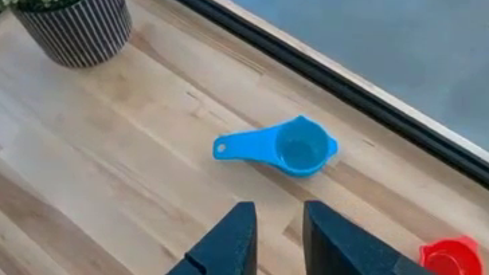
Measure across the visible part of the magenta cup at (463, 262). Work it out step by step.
Actual size ≈ 6.0 cm
Opposite edges: (428, 243), (483, 273)
Size in pixels = √((483 − 428)² + (273 − 243)²) = 63 px
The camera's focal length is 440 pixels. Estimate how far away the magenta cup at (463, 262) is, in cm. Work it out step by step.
Depth = focal length × actual size ÷ size in pixels = 440 × 6.0 ÷ 63 = 41.9 cm
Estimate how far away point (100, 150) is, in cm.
54.0
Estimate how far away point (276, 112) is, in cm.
55.3
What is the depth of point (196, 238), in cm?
49.3
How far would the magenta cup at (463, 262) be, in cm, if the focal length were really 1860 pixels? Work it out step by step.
Depth = focal length × actual size ÷ size in pixels = 1860 × 6.0 ÷ 63 = 177.1 cm
